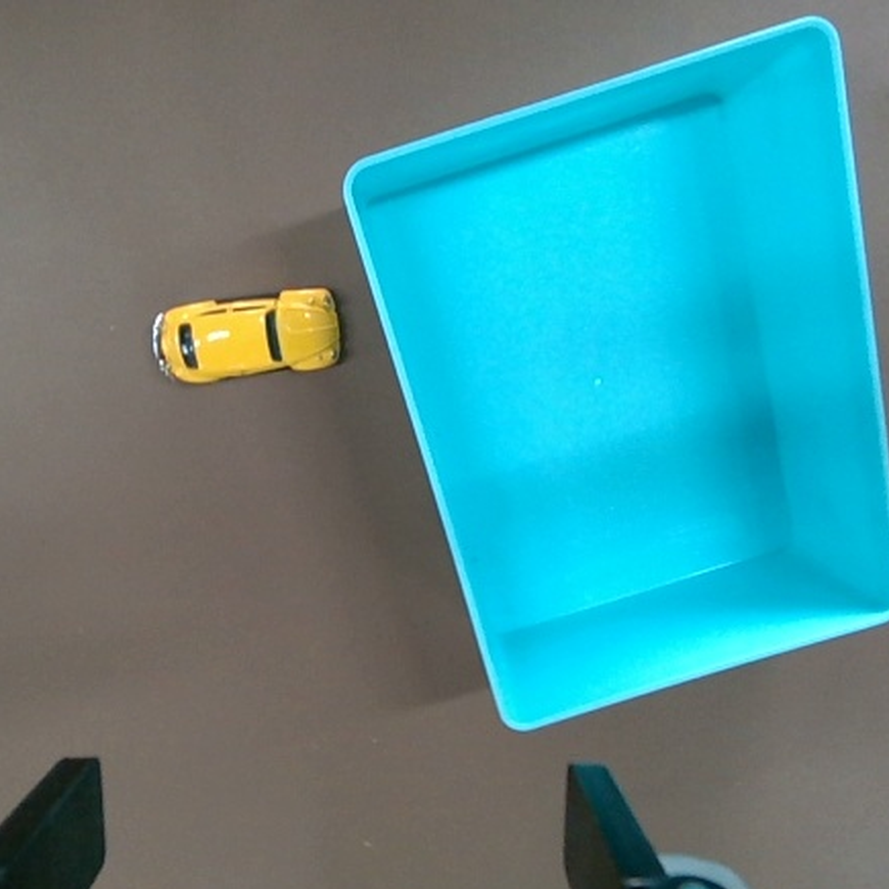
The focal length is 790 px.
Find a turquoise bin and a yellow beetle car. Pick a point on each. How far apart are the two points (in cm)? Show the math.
Turquoise bin: pixel (618, 266), depth ~ 48.4 cm
Yellow beetle car: pixel (213, 338), depth ~ 45.2 cm
Difference in the image plane ~ 24.6 cm
Depth difference = 48.4 - 45.2 = 3.2 cm
Total distance = sqrt(difference in the image plane**2 + depth difference**2) = sqrt(24.6**2 + 3.2**2) = 24.8 cm
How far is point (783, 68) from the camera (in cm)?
37.5
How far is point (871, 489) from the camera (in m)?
0.43
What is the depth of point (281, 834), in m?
0.58
